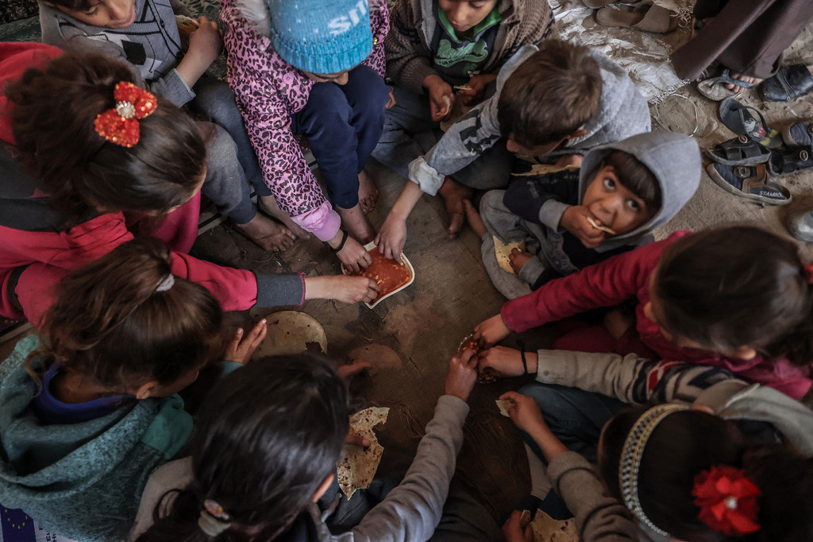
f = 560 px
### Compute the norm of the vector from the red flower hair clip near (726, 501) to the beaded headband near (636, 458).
109 millimetres.

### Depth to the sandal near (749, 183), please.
1246 millimetres.

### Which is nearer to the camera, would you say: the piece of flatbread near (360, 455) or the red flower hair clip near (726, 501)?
The red flower hair clip.

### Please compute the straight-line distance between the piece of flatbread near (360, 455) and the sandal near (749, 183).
1033 millimetres.

